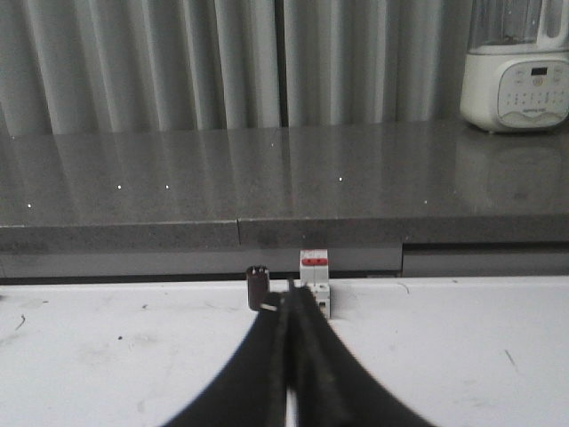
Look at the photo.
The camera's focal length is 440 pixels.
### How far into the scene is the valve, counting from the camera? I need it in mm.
no valve visible

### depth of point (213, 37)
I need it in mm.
1143

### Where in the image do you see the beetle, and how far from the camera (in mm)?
beetle not found

